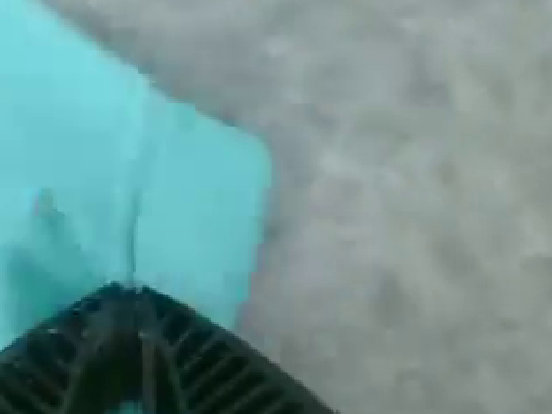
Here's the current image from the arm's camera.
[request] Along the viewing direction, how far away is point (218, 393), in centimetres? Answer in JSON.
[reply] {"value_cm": 10.5}
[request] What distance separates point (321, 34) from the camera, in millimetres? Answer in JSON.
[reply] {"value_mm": 120}
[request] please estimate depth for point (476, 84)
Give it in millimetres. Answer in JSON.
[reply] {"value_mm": 126}
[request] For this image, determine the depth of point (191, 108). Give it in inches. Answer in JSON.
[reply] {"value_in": 4.7}
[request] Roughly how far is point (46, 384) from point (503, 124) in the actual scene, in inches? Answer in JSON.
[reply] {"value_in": 3.1}
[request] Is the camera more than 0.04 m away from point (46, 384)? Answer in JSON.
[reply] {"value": true}
